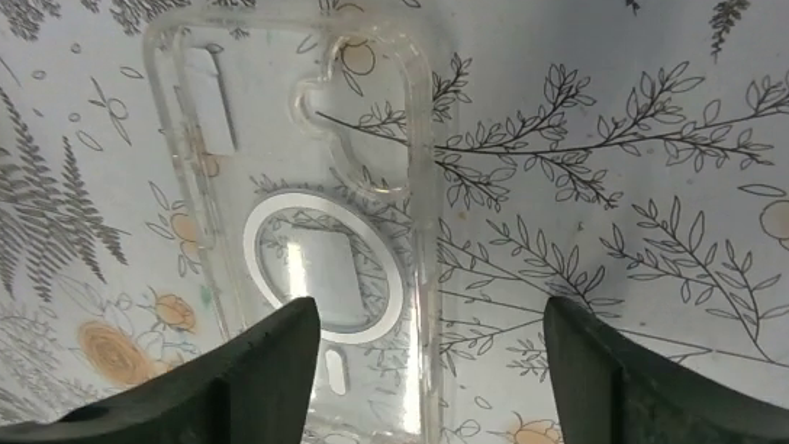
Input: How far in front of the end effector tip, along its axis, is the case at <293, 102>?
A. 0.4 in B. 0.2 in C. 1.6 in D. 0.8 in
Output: C
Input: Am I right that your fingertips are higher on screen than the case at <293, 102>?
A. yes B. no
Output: B
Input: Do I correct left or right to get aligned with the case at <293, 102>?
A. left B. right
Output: A
